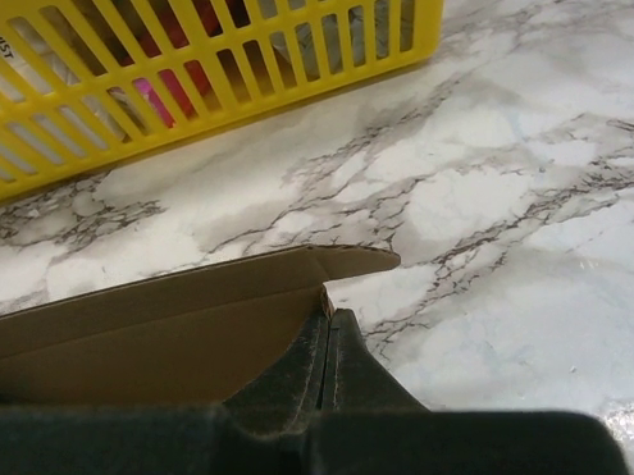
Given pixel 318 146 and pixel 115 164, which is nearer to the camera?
pixel 318 146

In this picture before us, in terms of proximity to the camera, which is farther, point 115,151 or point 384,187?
point 115,151

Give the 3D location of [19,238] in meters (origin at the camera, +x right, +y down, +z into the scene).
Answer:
(-0.182, 0.001, 0.320)

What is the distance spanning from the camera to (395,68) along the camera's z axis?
1.052 ft

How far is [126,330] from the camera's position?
14.4 centimetres

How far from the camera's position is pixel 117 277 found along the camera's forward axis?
0.940ft

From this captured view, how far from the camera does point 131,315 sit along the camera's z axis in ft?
0.457

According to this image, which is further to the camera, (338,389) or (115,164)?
(115,164)

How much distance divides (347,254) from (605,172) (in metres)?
0.189

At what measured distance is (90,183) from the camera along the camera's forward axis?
1.085 ft

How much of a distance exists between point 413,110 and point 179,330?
8.23 inches

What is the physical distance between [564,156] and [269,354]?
195mm

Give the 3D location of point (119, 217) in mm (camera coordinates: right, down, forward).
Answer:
(-118, -12, 310)

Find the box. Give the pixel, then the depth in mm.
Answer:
(132, 325), 143 mm

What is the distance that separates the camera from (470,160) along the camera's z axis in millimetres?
271

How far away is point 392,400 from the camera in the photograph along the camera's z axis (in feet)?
0.266

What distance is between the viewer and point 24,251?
12.33 inches

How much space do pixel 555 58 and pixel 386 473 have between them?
0.324m
